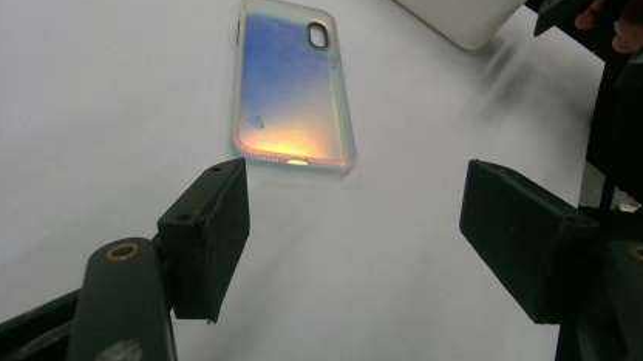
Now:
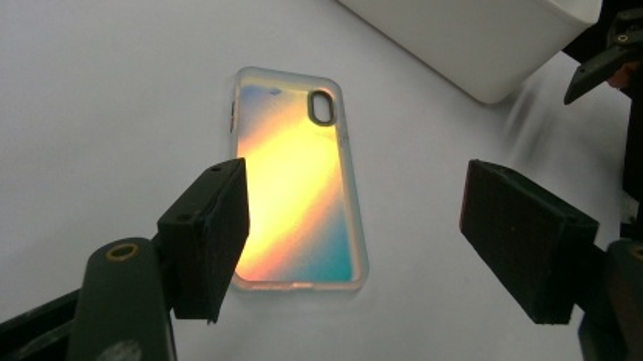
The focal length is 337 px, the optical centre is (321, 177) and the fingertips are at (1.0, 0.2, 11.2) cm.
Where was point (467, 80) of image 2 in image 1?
[449, 27]
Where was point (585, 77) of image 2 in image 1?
[551, 8]
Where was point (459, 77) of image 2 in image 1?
[443, 25]
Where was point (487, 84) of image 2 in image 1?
[467, 29]
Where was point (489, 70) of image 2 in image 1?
[469, 15]
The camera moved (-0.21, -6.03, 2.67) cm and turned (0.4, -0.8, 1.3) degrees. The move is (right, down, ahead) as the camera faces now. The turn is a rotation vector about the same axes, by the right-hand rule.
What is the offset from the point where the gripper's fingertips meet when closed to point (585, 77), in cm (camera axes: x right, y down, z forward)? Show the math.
In image 1: (551, 8)
Lens distortion: small
Corrected for the turn = (551, 8) rotated by (-0.4, 0.8, -1.3) degrees = (553, 4)
Disparity in y = 4 − 77 = -73 px
Pixels from centre = 4 − 177 = -173 px
Depth = (focal length × move down − pixels from centre × move ahead) ÷ disparity = (337 × (-6.03) − (-173) × 2.67) ÷ (-73) = (-2032.11 − (-461.91)) ÷ (-73) = -1570.2 ÷ (-73) = 21.5 cm
Right of the camera ≈ 17.0 cm
Down from the camera ≈ -6.5 cm
Offset = (right, down, depth) − fingertips = (17.0, -6.5, 21.5) − (1.0, 0.2, 11.2) = (16.0, -6.7, 10.3) cm
If I closed now, would that point be between the fingertips? no
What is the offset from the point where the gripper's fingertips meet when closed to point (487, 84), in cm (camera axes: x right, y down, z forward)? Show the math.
In image 1: (467, 29)
Lens distortion: small
Corrected for the turn = (467, 29) rotated by (-0.4, 0.8, -1.3) degrees = (469, 28)
Disparity in y = 28 − 84 = -56 px
Pixels from centre = 28 − 177 = -149 px
Depth = (focal length × move down − pixels from centre × move ahead) ÷ disparity = (337 × (-6.03) − (-149) × 2.67) ÷ (-56) = (-2032.11 − (-397.83)) ÷ (-56) = -1634.28 ÷ (-56) = 29.2 cm
Right of the camera ≈ 14.5 cm
Down from the camera ≈ -8.2 cm
Offset = (right, down, depth) − fingertips = (14.5, -8.2, 29.2) − (1.0, 0.2, 11.2) = (13.5, -8.4, 18.0) cm
If I closed now, would that point be between the fingertips? no
